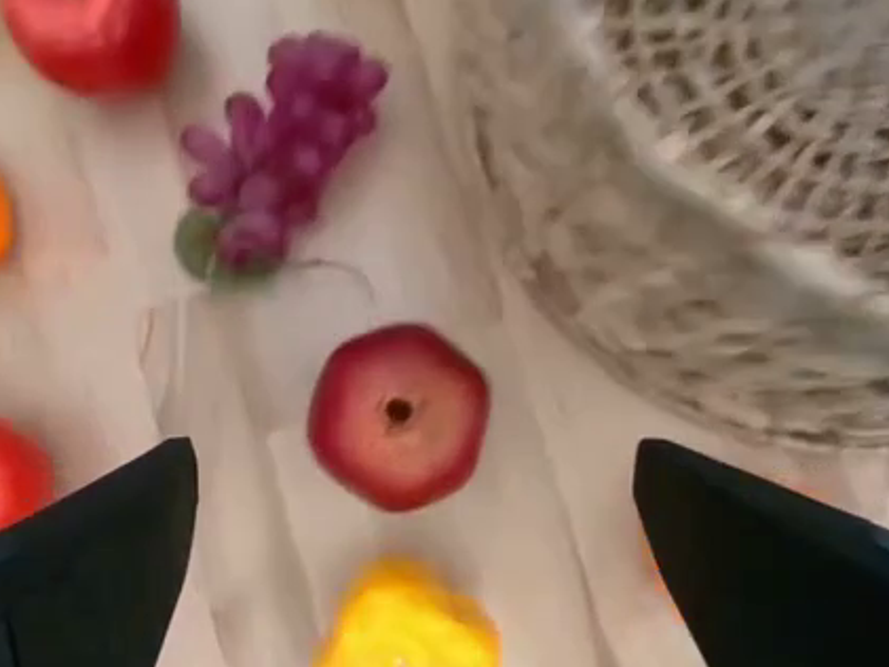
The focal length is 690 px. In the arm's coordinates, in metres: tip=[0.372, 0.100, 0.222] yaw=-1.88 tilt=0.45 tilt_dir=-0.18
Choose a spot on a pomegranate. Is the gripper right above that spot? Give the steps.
Pomegranate: pixel (400, 414)
Going straight down, the gripper lands at: (419, 428)
Offset right in the picture ≈ -0.008 m
Offset up in the picture ≈ 0.005 m
Picture right, in the arm's axes = (cos(yaw), sin(yaw)) = (cos(-1.88), sin(-1.88)) = (-0.304, -0.953)
Picture up, in the arm's axes = (-sin(yaw), cos(yaw)) = (0.953, -0.304)
Move = offset right × picture right + offset up × picture up = -0.008 × (-0.304, -0.953) + 0.005 × (0.953, -0.304) = (0.007, 0.006) m
Target = tip + move = (0.372, 0.100) + (0.007, 0.006) = (0.379, 0.106) m
Distance to move = √(0.007² + 0.006²) = 0.009 m
Lined up (within 0.02 m)? 0.009 < 0.02, so yes
